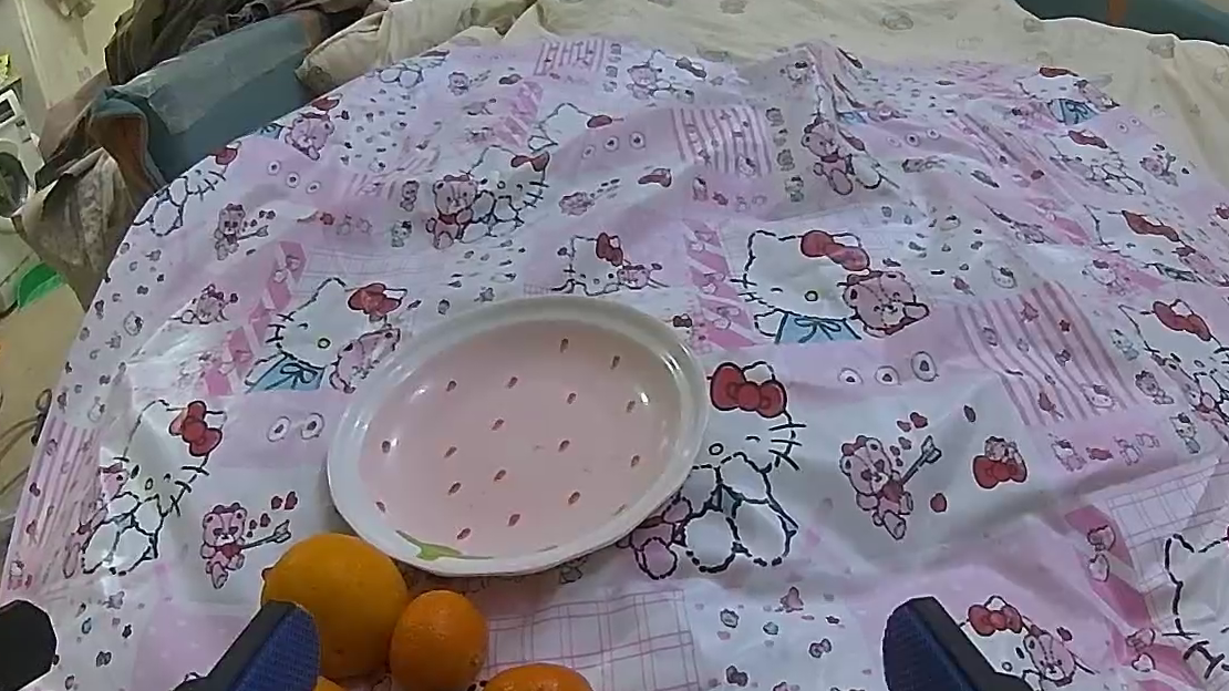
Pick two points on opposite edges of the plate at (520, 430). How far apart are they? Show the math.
Real size: about 19.7 cm
Edges: (347, 523), (690, 352)
Size in pixels = sqrt((690 - 347)^2 + (523 - 352)^2) = 383 px
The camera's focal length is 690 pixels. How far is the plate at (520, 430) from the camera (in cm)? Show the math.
Depth = focal length * real size / size in pixels = 690 * 19.7 / 383 = 35.5 cm
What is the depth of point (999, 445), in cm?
29.9
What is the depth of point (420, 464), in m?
0.362
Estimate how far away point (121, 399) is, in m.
0.397
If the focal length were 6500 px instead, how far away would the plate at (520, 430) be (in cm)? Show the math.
Depth = focal length * real size / size in pixels = 6500 * 19.7 / 383 = 334.3 cm
